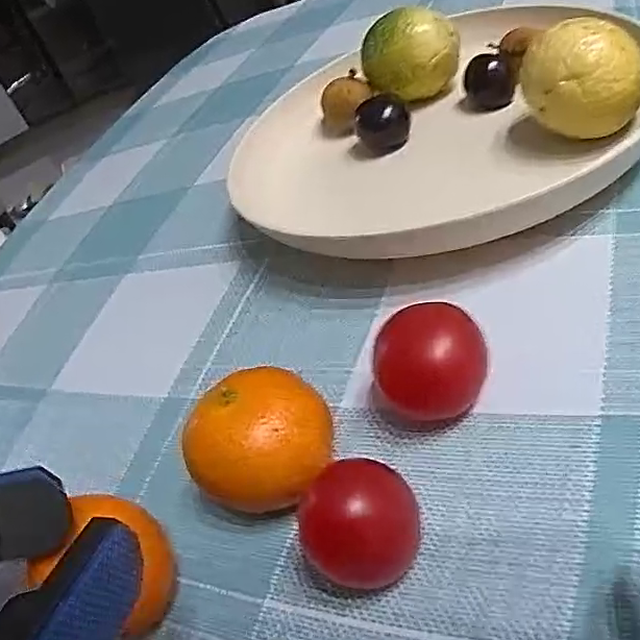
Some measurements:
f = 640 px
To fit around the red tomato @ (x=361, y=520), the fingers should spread 0.027 m.
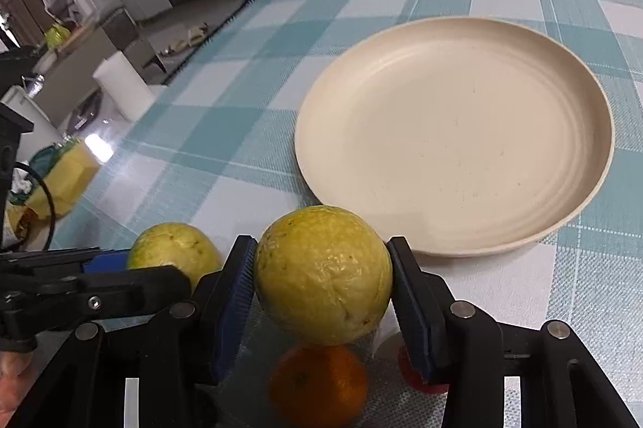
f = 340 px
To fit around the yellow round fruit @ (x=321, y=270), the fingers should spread 0.044 m.
